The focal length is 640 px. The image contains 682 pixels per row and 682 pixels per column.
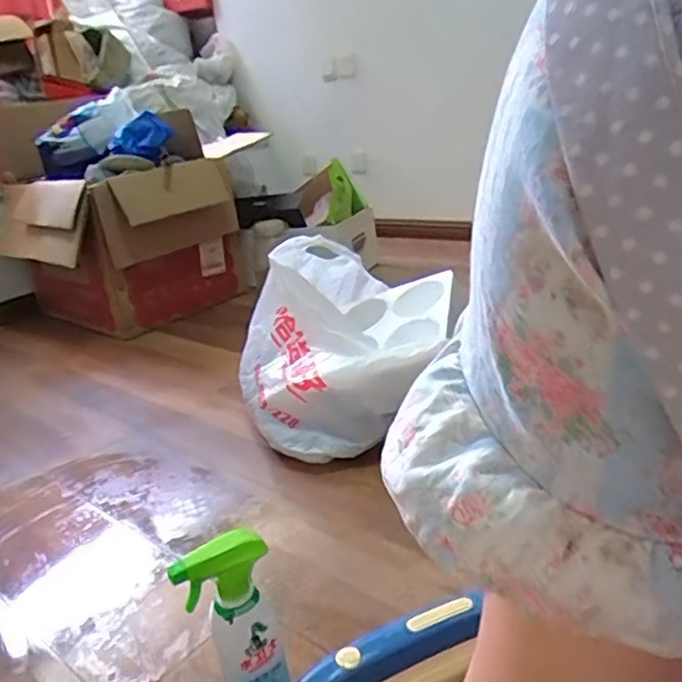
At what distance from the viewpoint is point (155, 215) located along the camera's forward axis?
1.85m

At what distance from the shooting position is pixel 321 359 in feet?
3.77

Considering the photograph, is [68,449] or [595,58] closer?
[595,58]

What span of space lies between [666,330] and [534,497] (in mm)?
62

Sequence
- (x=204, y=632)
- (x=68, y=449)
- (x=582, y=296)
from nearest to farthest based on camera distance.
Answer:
(x=582, y=296) < (x=204, y=632) < (x=68, y=449)

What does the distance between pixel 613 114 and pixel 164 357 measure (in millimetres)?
1730

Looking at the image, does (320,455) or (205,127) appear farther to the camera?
(205,127)

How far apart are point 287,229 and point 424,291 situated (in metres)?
0.97

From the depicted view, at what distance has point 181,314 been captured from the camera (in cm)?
207.3

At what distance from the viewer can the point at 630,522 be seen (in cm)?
17.7

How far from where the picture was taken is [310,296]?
1393 millimetres

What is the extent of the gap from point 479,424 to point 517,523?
0.117 ft

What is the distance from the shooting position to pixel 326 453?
112.1 centimetres

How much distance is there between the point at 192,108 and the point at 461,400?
266.8 cm

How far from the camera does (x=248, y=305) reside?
2.19 metres

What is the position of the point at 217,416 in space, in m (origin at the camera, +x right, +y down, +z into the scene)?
(-0.271, 0.166, 1.393)

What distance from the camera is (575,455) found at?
178mm

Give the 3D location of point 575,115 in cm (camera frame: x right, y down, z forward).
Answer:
(5.4, -5.2, 14.6)

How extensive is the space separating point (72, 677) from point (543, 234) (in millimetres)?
840

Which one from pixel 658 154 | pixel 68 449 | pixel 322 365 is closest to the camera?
pixel 658 154

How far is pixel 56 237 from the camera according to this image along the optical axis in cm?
174.2

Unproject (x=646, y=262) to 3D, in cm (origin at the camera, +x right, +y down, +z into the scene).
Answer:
(6.7, -1.7, 13.8)

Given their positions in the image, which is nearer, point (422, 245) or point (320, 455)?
point (320, 455)
